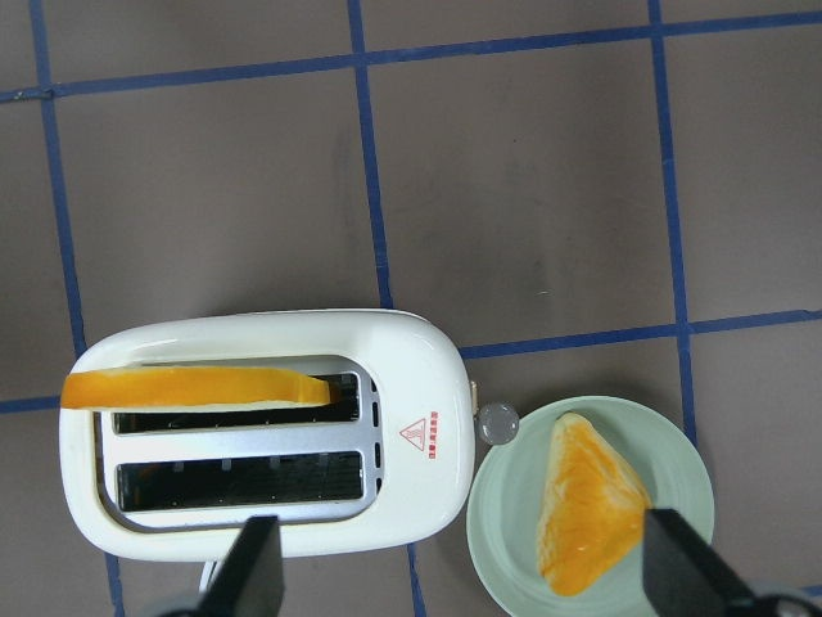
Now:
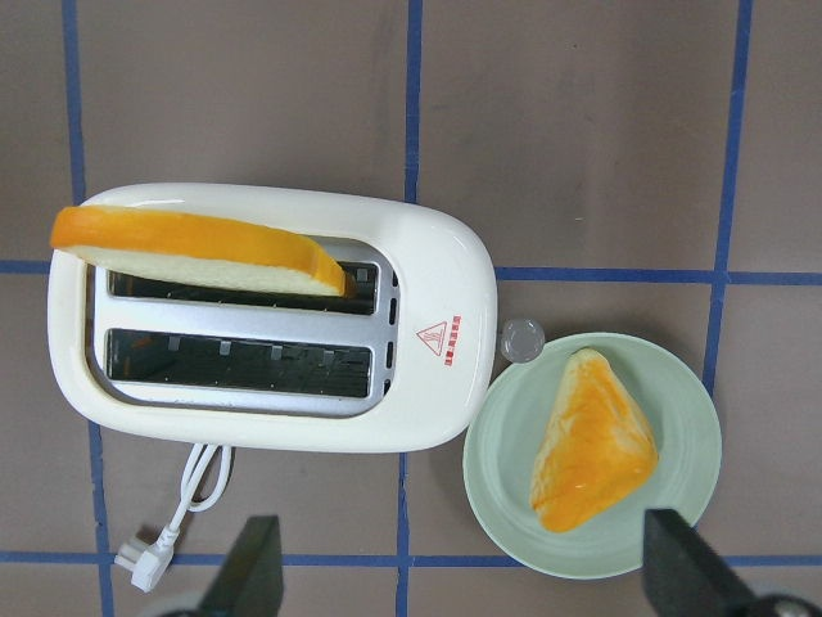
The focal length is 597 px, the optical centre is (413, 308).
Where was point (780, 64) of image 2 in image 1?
[702, 132]
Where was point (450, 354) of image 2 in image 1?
[432, 447]
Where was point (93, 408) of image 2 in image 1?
[109, 540]
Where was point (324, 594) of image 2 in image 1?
out of view
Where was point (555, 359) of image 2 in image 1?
[540, 427]
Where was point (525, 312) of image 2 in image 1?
[506, 387]
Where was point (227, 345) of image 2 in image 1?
[228, 461]
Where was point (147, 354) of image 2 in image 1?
[154, 479]
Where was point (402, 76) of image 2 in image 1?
[363, 187]
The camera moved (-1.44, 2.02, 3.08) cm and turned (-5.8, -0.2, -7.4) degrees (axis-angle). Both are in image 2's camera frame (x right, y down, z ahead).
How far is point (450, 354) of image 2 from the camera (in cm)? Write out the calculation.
Same point in image 1: (432, 447)
Lens distortion: small
With the camera's turn undone = (432, 447) rotated by (5.8, 0.2, 7.4) degrees = (420, 386)
Shift in y = 386 − 354 = 32 px
Pixels from centre = 386 − 308 = 78 px
Depth = (focal length × move down − pixels from centre × move ahead) / shift = (597 × 2.02 − 78 × 3.08) / 32 = (1205.94 − 240.24) / 32 = 965.7 / 32 = 30.2 cm
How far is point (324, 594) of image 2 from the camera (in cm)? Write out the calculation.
Same point in image 1: out of view, so can't triangulate
Depth by eye ≈ 49.9 cm
